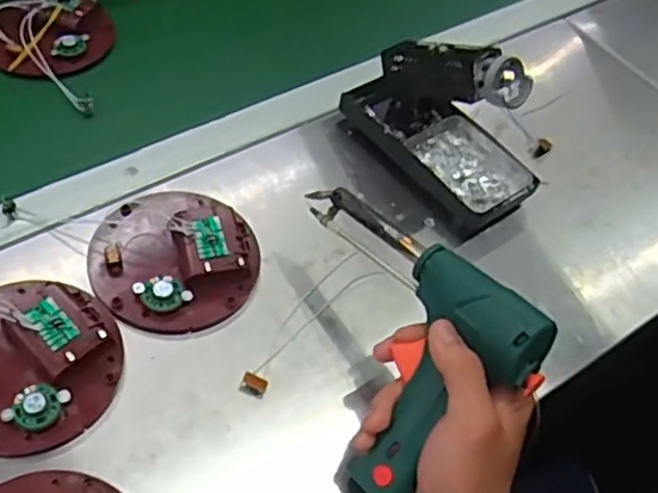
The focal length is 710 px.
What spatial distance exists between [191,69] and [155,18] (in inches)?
4.11

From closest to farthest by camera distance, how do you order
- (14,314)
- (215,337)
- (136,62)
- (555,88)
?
(14,314) < (215,337) < (555,88) < (136,62)

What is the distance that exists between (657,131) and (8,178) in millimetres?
940

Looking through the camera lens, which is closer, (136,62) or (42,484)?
(42,484)

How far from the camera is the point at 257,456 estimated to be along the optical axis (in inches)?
17.58

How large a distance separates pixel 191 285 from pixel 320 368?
10.7cm

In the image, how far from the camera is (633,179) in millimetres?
679

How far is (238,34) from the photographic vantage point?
48.32 inches

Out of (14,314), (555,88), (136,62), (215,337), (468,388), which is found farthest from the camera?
(136,62)

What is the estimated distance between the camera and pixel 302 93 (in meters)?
0.642

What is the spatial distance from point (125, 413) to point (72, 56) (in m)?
0.363

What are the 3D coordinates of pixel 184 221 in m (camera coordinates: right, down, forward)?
(-0.107, -0.019, 0.518)

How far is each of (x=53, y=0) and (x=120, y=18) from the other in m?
0.478

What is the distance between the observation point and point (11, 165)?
3.727 feet

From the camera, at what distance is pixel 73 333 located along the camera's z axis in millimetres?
444

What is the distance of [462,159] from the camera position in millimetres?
629

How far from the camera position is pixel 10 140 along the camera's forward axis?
112.7 cm

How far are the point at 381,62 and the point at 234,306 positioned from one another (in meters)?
0.252

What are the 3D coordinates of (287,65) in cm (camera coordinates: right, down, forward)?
(-7.7, -33.0, 129.7)

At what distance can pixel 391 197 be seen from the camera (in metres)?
0.644

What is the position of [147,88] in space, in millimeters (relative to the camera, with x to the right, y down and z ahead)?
(-310, -270, 1199)

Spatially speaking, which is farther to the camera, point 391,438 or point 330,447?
point 330,447

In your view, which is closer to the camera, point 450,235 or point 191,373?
point 191,373
